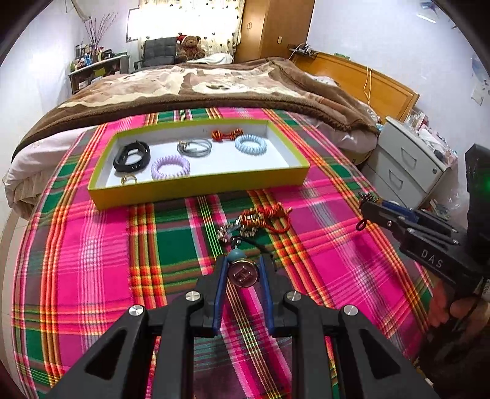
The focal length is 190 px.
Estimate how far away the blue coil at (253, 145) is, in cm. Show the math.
Actual size ≈ 5.7 cm
Edges: (234, 140), (267, 149)
Size in the image = √((267 - 234)² + (149 - 140)²) = 34 px
Depth = focal length × actual size / size in the image = 190 × 5.7 / 34 = 31.9 cm
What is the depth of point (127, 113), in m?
0.434
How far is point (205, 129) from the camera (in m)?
0.300
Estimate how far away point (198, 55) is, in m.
1.730
